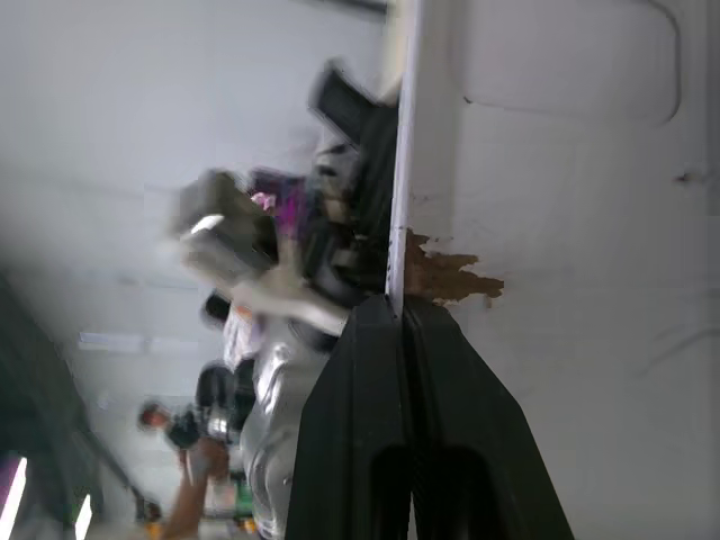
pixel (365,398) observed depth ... 6.3 centimeters
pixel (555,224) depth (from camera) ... 12.0 centimeters
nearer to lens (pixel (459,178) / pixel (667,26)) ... pixel (459,178)
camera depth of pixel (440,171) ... 11.8 centimeters
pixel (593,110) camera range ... 12.9 centimeters
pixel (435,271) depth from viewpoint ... 11.3 centimeters
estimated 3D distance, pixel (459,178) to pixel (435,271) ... 2.7 centimeters
